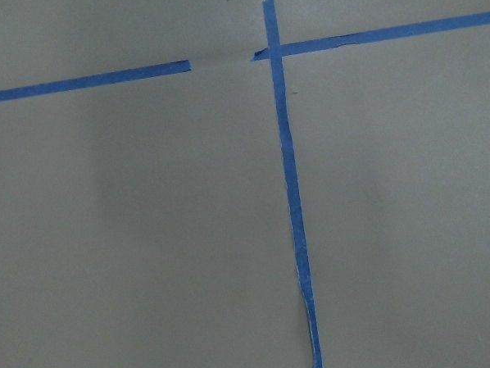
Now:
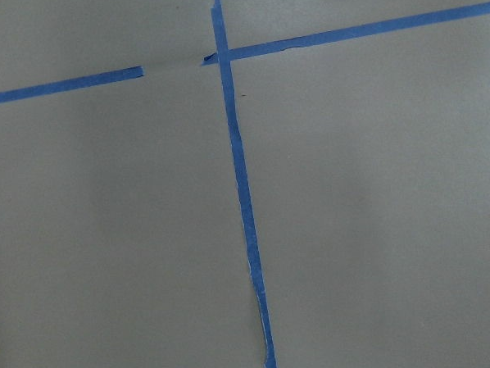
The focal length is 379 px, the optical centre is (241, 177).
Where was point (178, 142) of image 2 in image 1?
[225, 139]
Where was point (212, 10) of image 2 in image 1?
[264, 3]
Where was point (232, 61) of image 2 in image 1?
[284, 57]
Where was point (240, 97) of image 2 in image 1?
[291, 94]
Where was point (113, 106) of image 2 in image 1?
[159, 100]
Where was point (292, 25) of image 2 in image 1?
[347, 21]
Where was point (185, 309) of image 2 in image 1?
[229, 313]
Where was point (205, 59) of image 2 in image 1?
[255, 54]
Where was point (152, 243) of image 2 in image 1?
[197, 244]
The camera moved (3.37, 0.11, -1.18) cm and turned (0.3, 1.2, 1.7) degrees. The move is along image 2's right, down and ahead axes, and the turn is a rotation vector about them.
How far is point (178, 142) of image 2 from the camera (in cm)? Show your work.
Same point in image 1: (225, 139)
Lens distortion: small
Corrected for the turn = (225, 139) rotated by (-0.3, -1.2, -1.7) degrees = (216, 142)
Parallax in x = 216 − 178 = 38 px
Pixels from centre = 216 − 241 = -25 px
Depth = (focal length × move right − pixels from centre × move ahead) ÷ parallax = (379 × 3.37 − (-25) × (-1.18)) ÷ 38 = (1277.23 − 29.5) ÷ 38 = 1247.73 ÷ 38 = 32.8 cm
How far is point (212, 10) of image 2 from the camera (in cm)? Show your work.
Same point in image 1: (264, 3)
Lens distortion: small
Corrected for the turn = (264, 3) rotated by (-0.3, -1.2, -1.7) degrees = (251, 5)
Parallax in x = 251 − 212 = 39 px
Pixels from centre = 251 − 241 = 10 px
Depth = (focal length × move right − pixels from centre × move ahead) ÷ parallax = (379 × 3.37 − 10 × (-1.18)) ÷ 39 = (1277.23 − (-11.8)) ÷ 39 = 1289.03 ÷ 39 = 33.1 cm
